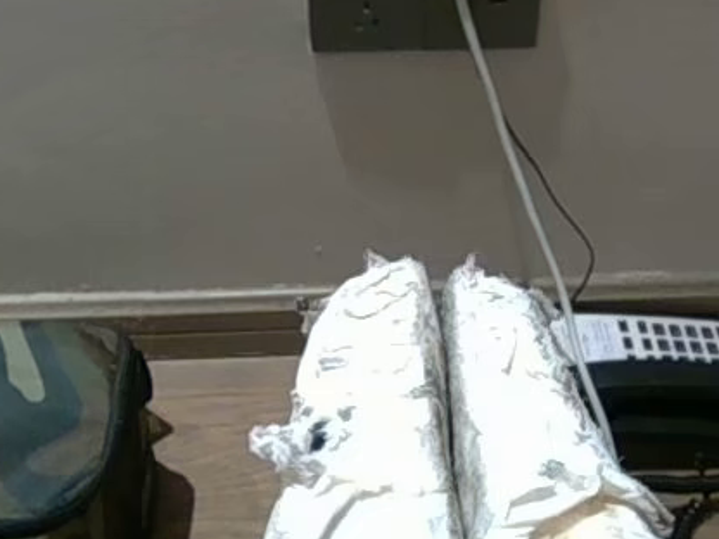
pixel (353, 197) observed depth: 97.5 centimetres
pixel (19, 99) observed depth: 90.8 centimetres
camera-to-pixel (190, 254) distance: 101.2 centimetres
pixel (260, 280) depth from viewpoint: 103.4 centimetres
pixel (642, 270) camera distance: 103.6 centimetres
